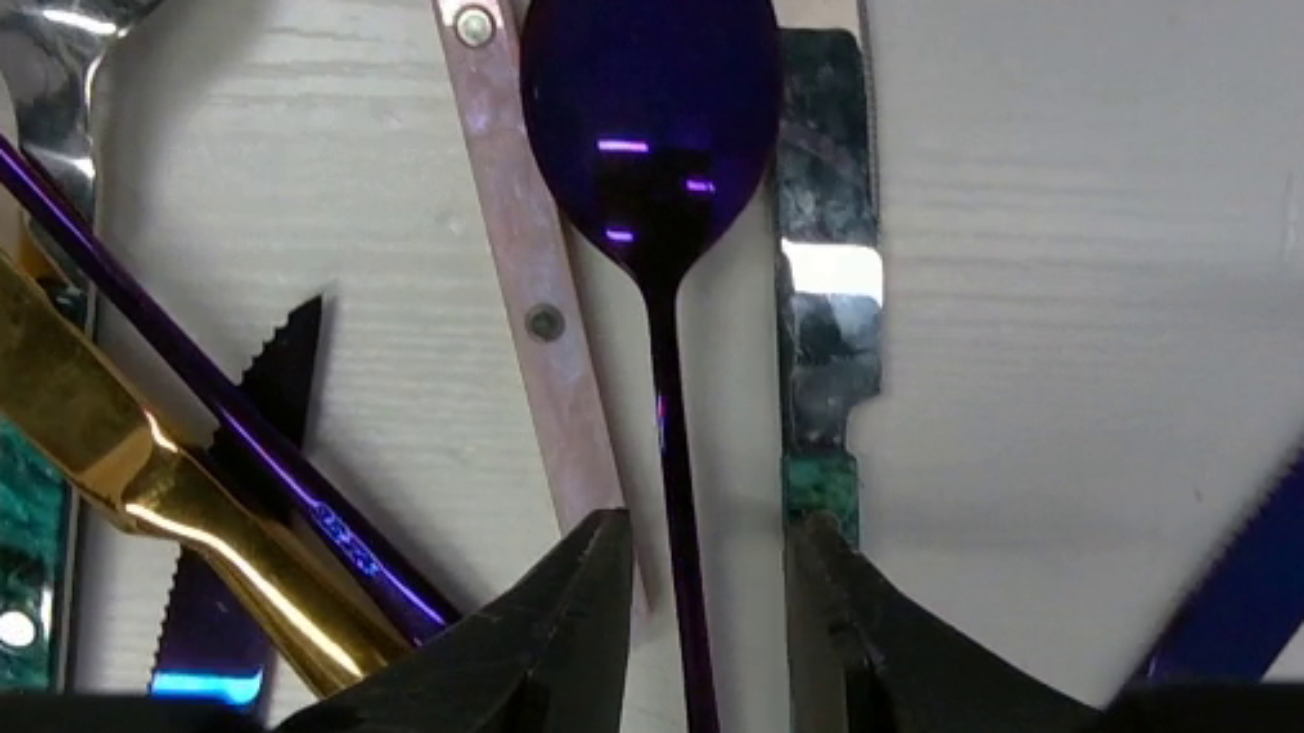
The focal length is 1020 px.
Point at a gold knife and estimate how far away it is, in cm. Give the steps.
Pixel: (70, 399)
Opposite edges: (68, 480), (141, 403)
Apparent span = √((141 − 68)² + (480 − 403)²) = 106 px
Real span ≈ 1.7 cm
Depth = focal length × real span ÷ apparent span = 1020 × 1.7 ÷ 106 = 16.4 cm
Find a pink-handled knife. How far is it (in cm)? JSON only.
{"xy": [520, 217], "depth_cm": 15.8}
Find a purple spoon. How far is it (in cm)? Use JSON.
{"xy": [654, 73], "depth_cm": 14.4}
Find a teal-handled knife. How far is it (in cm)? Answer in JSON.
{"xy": [821, 294], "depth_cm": 16.4}
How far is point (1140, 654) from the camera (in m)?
0.181
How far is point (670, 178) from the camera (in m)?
0.145
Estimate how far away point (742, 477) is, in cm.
17.2
